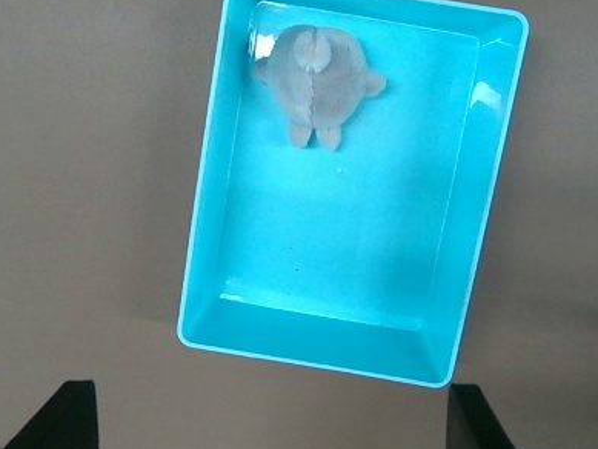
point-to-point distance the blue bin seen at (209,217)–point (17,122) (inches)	8.8
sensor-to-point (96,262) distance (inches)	24.3
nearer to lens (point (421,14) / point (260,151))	point (421,14)
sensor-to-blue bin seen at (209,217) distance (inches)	21.6
